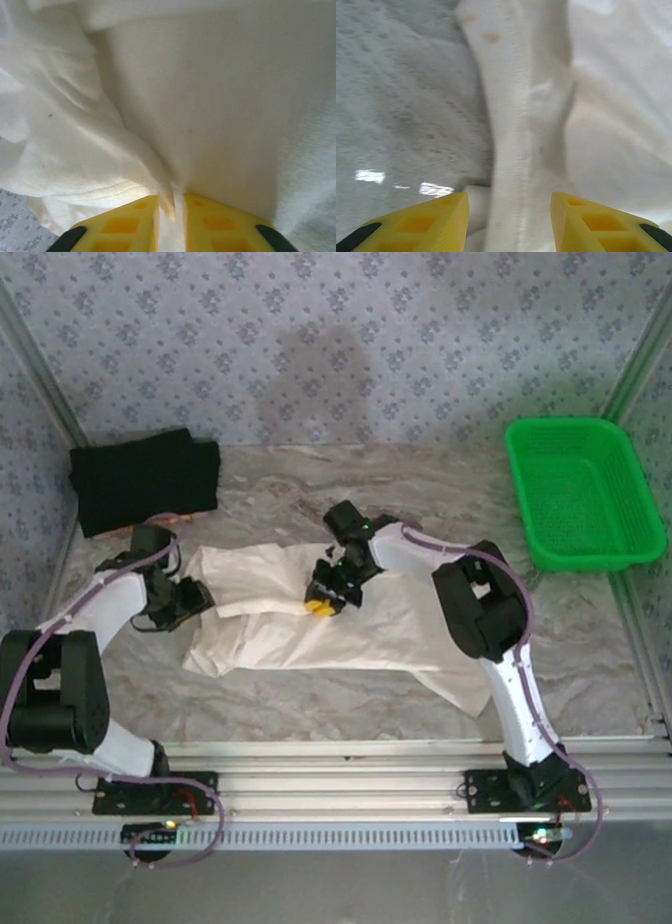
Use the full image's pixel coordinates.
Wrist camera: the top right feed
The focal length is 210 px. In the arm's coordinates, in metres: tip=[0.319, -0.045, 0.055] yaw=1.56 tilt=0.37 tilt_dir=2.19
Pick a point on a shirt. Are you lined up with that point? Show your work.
Shirt: at (509, 132)
Where the gripper would land: (490, 167)
Offset right in the picture ≈ 0.013 m
Offset up in the picture ≈ 0.022 m
Picture right, in the arm's axes = (cos(yaw), sin(yaw)) = (cos(1.56), sin(1.56)) = (0.011, 1.000)
Picture up, in the arm's axes = (-sin(yaw), cos(yaw)) = (-1.000, 0.011)
Move = offset right · picture right + offset up · picture up = 0.013 · (0.011, 1.000) + 0.022 · (-1.000, 0.011) = (-0.022, 0.013) m
Goal = tip + move = (0.319, -0.045) + (-0.022, 0.013) = (0.297, -0.032) m
Length of the move = √((-0.022)² + 0.013²) = 0.026 m
Lined up (within 0.02 m)? 0.026 ≥ 0.02, so no
